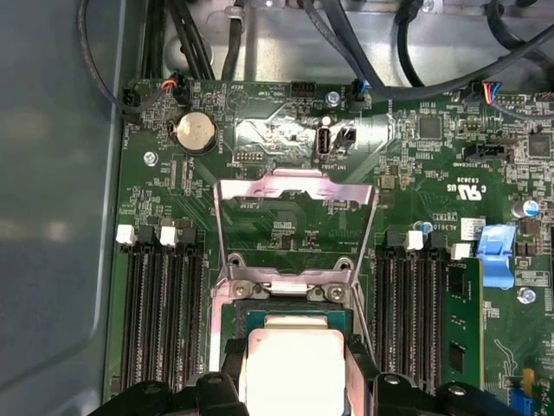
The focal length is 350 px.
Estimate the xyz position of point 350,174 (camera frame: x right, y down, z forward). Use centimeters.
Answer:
(3.9, -1.9, 17.8)

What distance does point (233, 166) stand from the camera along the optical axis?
17.9 cm

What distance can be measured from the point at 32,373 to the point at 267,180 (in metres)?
0.11

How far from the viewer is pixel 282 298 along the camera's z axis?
16.3 cm

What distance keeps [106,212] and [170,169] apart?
38 millimetres

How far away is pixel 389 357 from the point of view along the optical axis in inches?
6.60

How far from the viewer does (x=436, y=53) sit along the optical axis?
0.20 m

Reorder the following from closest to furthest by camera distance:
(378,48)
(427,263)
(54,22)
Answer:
(54,22), (427,263), (378,48)

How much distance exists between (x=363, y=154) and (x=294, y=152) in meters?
0.04

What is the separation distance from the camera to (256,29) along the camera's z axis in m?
0.20

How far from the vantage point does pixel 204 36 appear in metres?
0.20

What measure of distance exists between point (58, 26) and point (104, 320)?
13.0 cm

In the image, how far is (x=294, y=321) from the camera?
15.3 cm

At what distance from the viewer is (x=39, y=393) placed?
12.7cm

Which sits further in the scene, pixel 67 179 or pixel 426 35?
pixel 426 35

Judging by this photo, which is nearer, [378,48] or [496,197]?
[496,197]

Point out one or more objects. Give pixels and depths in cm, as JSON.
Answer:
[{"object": "cpu cover", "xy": [295, 185], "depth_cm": 12.6}, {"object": "motherboard", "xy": [260, 139], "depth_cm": 18.0}]

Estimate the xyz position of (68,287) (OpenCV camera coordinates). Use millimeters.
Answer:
(-87, 32, 143)
